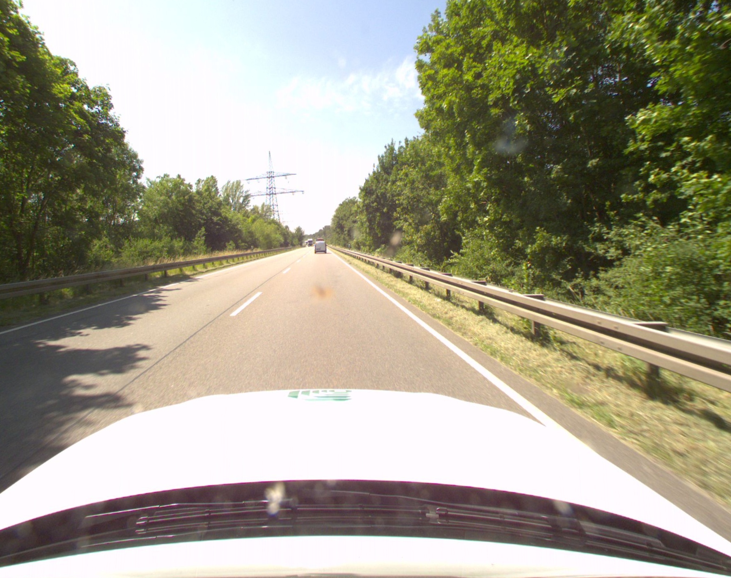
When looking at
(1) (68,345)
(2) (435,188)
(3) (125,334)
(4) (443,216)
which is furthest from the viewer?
(2) (435,188)

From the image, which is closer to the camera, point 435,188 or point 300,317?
point 300,317

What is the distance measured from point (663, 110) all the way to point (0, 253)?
19.1 metres

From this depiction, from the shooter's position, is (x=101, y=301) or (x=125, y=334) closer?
(x=125, y=334)

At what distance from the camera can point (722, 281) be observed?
6781mm

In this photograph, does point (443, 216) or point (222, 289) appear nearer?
point (222, 289)

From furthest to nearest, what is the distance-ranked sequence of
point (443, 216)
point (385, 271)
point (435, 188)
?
point (435, 188)
point (443, 216)
point (385, 271)

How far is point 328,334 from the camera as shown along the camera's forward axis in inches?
256

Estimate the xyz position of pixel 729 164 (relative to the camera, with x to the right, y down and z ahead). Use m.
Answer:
(6.17, -2.16, 7.46)

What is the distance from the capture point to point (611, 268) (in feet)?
31.2

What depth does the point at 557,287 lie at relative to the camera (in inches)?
475

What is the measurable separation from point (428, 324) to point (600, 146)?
7659 mm

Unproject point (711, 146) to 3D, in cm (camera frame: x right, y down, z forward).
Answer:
(576, -242, 725)

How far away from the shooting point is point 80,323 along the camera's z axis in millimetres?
7225

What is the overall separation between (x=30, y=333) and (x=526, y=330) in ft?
27.4

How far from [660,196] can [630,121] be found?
223 cm

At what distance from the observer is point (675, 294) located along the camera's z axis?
24.2 feet

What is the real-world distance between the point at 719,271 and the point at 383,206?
3505 centimetres

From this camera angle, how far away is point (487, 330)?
21.8ft

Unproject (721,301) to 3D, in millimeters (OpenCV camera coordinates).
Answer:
(5360, 129, 6890)

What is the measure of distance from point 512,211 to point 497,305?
681cm

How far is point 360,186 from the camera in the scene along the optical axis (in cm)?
3984

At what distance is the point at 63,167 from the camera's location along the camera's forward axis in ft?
38.5
